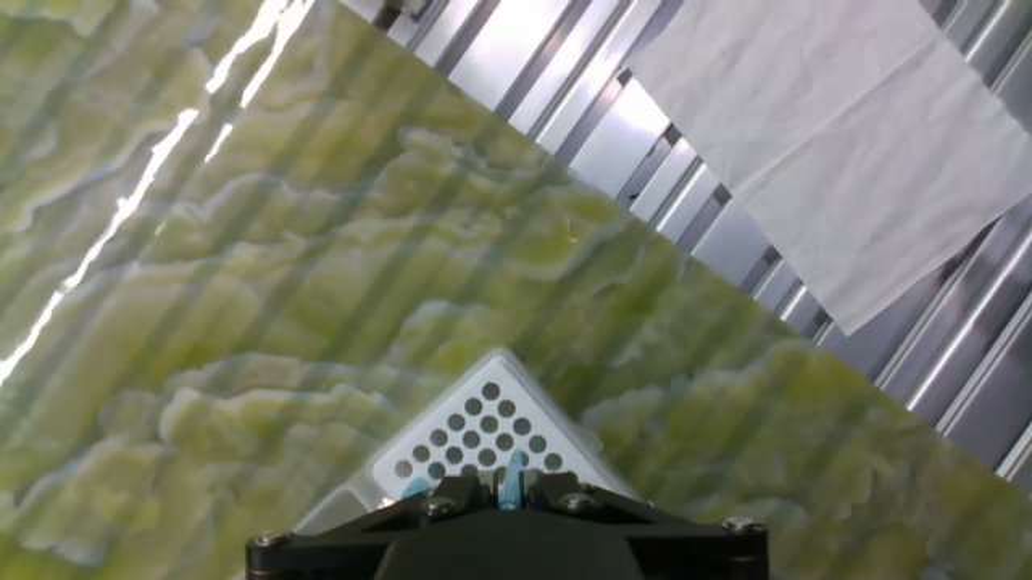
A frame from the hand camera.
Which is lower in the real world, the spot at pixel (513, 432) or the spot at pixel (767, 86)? The spot at pixel (767, 86).
